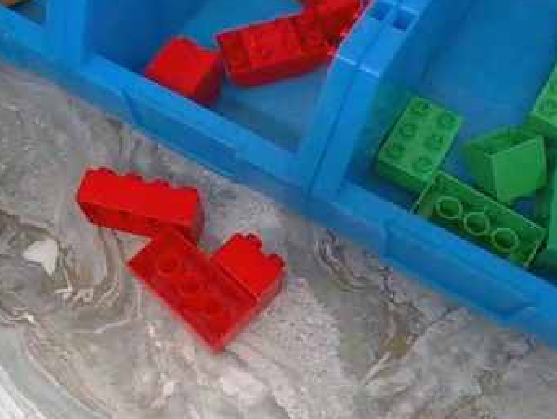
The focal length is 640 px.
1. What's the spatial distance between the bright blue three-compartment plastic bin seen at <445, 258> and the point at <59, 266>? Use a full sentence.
The distance of the bright blue three-compartment plastic bin seen at <445, 258> from the point at <59, 266> is about 0.205 m.
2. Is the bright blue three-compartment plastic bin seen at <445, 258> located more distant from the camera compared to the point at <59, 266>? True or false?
False
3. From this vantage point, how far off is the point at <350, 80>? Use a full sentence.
Looking through the camera, the point at <350, 80> is about 0.271 m away.
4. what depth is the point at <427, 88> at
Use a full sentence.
The camera sees the point at <427, 88> at a depth of 0.393 m.
